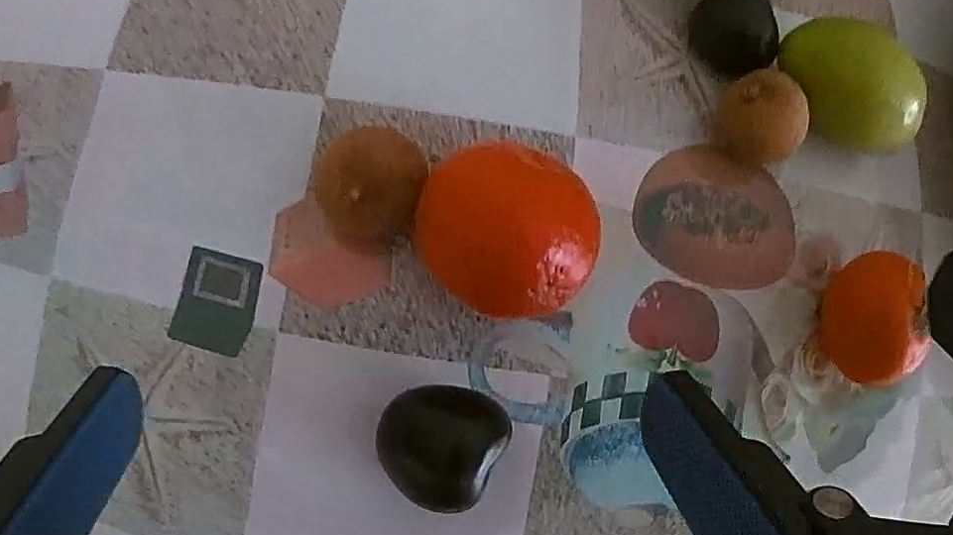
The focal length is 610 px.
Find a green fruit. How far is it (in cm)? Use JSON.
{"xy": [860, 79], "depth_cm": 12.7}
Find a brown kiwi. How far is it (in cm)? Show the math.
Pixel: (369, 177)
Edges: (348, 236), (386, 127)
Span in pixels = sqrt((386 - 348)^2 + (236 - 127)^2) = 115 px
Physical span: about 2.6 cm
Distance = focal length * physical span / span in pixels = 610 * 2.6 / 115 = 13.8 cm
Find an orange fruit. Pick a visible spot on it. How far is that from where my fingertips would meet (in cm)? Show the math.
Where the fingertips would meet: pixel (387, 352), depth: about 13.1 cm
Orange fruit: pixel (507, 222), depth: about 11.6 cm
Ahead = object depth - fingertip depth = 11.6 - 13.1 = -1.5 cm
Right of the fingertips: about 2.3 cm
Down from the fingertips: about -2.9 cm
Straight-line distance = sqrt(ahead^2 + right^2 + down^2) = sqrt((-1.5)^2 + 2.3^2 + (-2.9)^2) = 4.0 cm
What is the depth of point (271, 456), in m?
0.136
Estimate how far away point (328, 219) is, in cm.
13.9
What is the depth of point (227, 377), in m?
0.141
